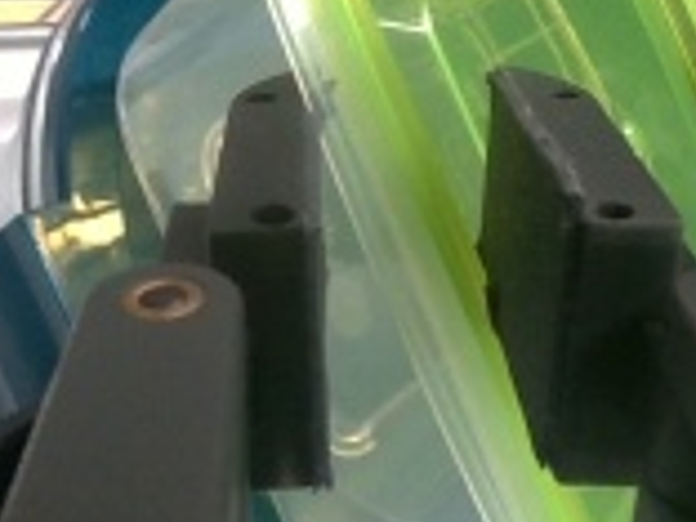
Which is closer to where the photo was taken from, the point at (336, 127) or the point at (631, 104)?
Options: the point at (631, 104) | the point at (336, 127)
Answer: the point at (336, 127)
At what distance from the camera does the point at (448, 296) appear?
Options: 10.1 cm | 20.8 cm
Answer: 10.1 cm
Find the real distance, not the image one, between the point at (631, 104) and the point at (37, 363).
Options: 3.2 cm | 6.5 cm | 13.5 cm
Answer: 13.5 cm
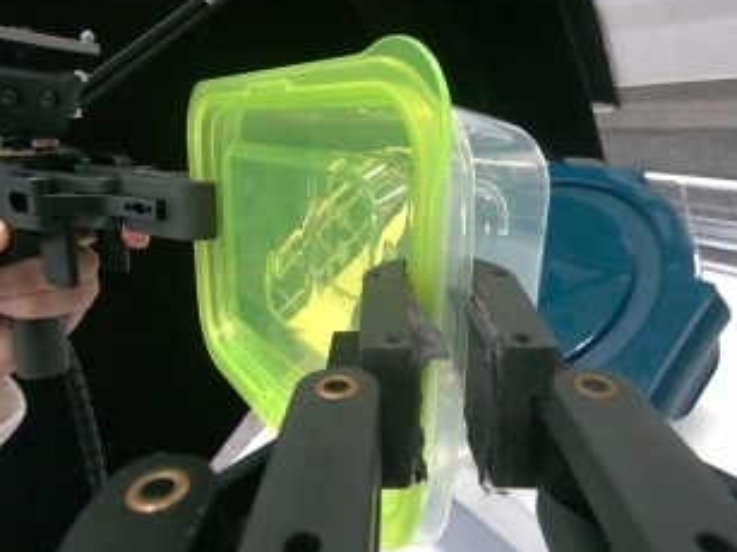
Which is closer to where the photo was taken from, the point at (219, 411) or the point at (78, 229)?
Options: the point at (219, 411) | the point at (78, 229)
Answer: the point at (78, 229)
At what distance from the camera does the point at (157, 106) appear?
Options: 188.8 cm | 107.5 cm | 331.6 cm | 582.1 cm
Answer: 107.5 cm
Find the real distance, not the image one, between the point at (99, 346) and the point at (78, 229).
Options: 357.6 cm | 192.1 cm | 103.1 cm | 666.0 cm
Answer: 103.1 cm
